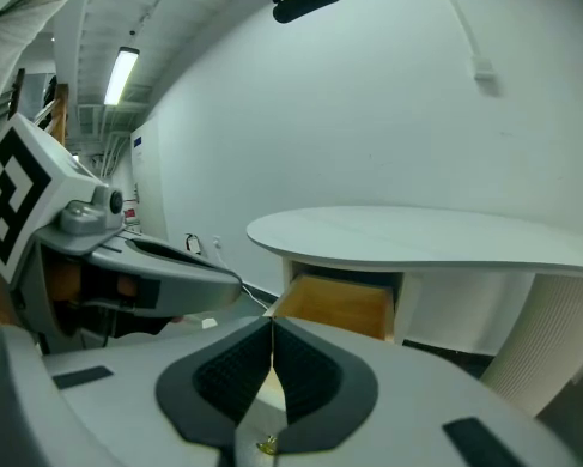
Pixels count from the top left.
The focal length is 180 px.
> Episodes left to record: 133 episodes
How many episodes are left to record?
133 episodes
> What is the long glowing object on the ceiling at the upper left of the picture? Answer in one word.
Light
> how far away is the drawer at (341, 303) from the point at (131, 201)
Answer in a sentence.
From the point at (131, 201) to the drawer at (341, 303) it is 451 cm.
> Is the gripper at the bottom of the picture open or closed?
The gripper looks closed, with its two fingertips together.
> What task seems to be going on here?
The gripper seems to be opening or closing a drawer under a white desk.
